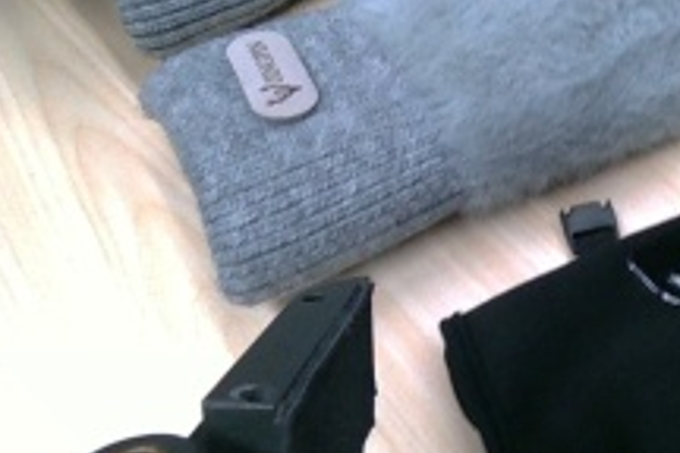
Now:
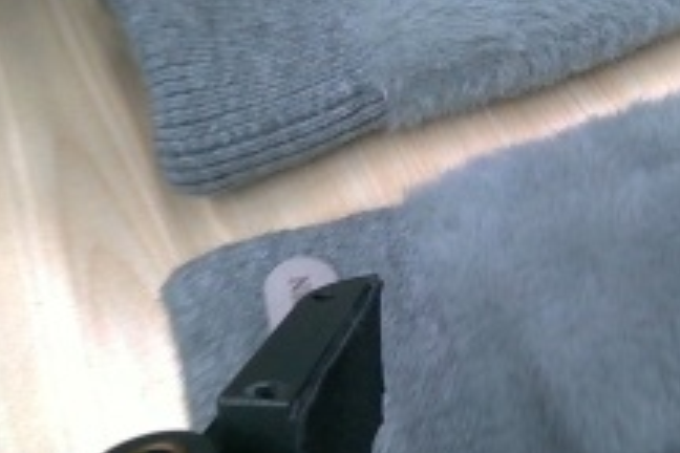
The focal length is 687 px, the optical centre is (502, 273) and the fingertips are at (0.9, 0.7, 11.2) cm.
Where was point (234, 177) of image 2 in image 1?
[191, 27]
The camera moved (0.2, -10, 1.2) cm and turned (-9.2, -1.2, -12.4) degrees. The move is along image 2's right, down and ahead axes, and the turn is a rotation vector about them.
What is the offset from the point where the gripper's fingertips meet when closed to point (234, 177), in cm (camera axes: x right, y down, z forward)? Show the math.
In image 1: (191, 27)
Lens distortion: small
Corrected for the turn = (191, 27) rotated by (9.2, 1.2, 12.4) degrees = (260, -169)
Disparity in y = -169 - 177 = -346 px
Pixels from centre = -169 - 273 = -442 px
Depth = (focal length · move down - pixels from centre · move ahead) / disparity = (687 · (-10) - (-442) · 1.2) / (-346) = (-6870 - (-530.4)) / (-346) = -6339.6 / (-346) = 18.3 cm
Right of the camera = (x - centre x) · depth / focal length = (234 - 502) · 18.3 / 687 = -7.1 cm
Down from the camera = (y - centre y) · depth / focal length = (177 - 273) · 18.3 / 687 = -2.6 cm
From the fingertips = (right, down, depth) - fingertips = (-7.1, -2.6, 18.3) - (0.9, 0.7, 11.2) = (-8.0, -3.3, 7.1) cm
Between the fingers? no
